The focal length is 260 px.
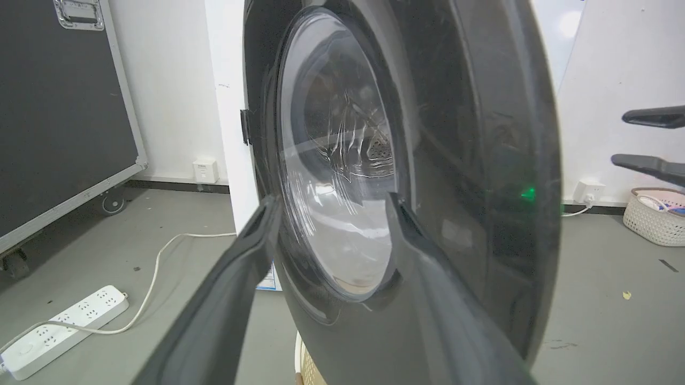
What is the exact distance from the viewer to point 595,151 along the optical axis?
1011 millimetres

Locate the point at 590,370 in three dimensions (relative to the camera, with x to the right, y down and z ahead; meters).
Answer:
(0.570, 0.419, 0.547)

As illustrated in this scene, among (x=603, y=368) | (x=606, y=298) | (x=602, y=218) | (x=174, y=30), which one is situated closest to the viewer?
(x=603, y=368)

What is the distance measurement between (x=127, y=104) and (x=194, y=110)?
24.5 cm

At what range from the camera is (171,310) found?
661mm

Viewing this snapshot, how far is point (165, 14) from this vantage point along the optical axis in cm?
89.1

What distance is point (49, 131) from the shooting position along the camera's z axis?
2.384 ft

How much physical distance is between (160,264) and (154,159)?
579 millimetres

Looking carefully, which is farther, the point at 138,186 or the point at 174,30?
the point at 138,186

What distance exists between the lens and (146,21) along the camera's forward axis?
35.52 inches

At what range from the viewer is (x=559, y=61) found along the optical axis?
1.348 ft

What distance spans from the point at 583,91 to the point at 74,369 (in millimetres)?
1694

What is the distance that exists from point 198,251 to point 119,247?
283 mm

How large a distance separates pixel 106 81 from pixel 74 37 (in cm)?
16.1

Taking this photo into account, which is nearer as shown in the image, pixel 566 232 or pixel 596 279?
pixel 596 279

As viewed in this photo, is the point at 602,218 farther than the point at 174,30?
Yes

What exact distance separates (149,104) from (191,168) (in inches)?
11.94

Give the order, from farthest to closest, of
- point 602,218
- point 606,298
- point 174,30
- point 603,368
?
point 602,218 → point 174,30 → point 606,298 → point 603,368

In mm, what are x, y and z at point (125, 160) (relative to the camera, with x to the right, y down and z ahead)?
(-848, -101, 1012)

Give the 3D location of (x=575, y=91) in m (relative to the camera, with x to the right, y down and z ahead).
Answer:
(0.870, -0.350, 0.916)

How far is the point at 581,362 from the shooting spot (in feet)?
1.849

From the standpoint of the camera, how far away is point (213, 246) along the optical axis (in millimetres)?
887

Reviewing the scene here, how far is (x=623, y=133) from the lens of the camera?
3.182 feet
